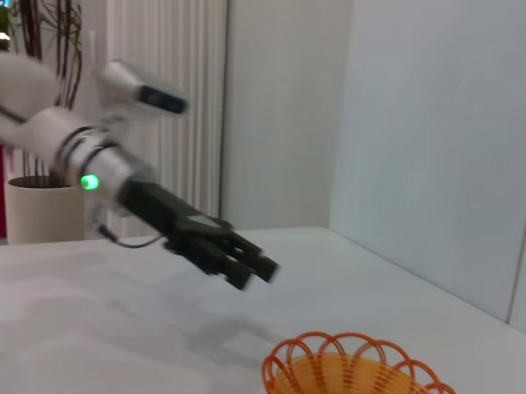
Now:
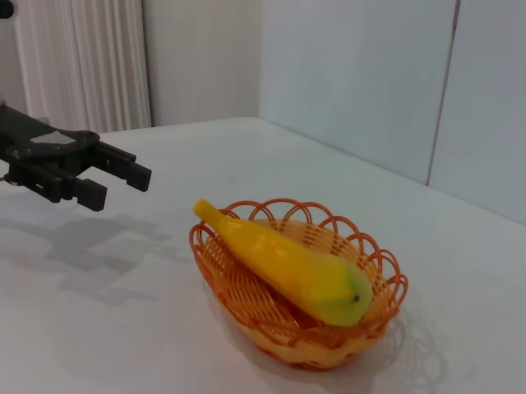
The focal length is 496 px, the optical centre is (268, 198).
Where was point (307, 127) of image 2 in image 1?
[377, 245]
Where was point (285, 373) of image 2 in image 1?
out of view
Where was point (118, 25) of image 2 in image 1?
[200, 128]
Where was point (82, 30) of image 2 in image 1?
[168, 131]
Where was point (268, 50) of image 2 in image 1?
[341, 166]
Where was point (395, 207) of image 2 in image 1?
[474, 347]
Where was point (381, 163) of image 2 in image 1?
[457, 293]
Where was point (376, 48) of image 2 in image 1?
[453, 177]
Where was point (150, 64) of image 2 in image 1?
[225, 164]
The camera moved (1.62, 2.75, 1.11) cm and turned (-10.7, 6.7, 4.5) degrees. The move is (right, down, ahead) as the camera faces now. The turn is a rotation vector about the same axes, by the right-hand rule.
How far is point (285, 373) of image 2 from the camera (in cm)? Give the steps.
In image 1: out of view, so can't triangulate
Estimated depth ≈ 29.5 cm
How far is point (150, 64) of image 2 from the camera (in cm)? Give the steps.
In image 1: (225, 164)
Lens distortion: small
Corrected for the turn = (225, 164) rotated by (10.7, -6.7, -4.5) degrees = (157, 73)
Shift in y = 73 - 64 = 9 px, too small to triangulate
Estimated depth ≈ 187.1 cm
